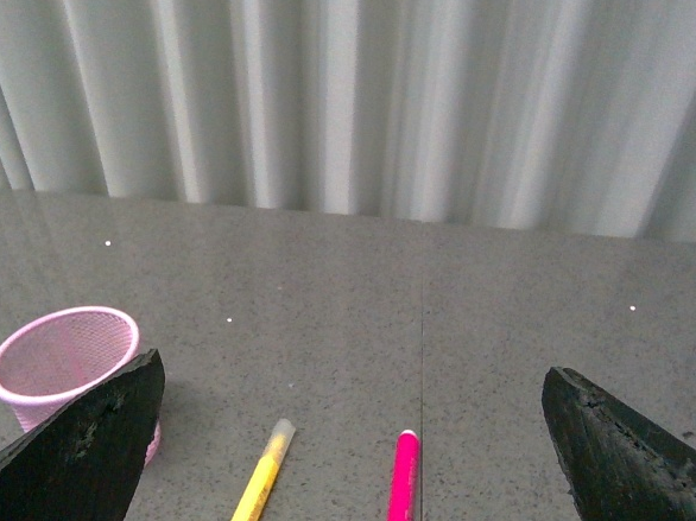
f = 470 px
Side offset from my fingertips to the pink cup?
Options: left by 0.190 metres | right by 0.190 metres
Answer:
left by 0.190 metres
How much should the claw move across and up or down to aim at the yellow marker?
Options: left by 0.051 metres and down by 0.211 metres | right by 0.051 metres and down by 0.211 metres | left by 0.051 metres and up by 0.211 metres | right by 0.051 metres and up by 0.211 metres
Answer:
left by 0.051 metres and down by 0.211 metres
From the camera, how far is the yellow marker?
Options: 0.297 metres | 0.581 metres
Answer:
0.297 metres
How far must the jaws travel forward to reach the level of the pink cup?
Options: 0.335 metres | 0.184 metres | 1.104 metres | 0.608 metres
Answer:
0.184 metres
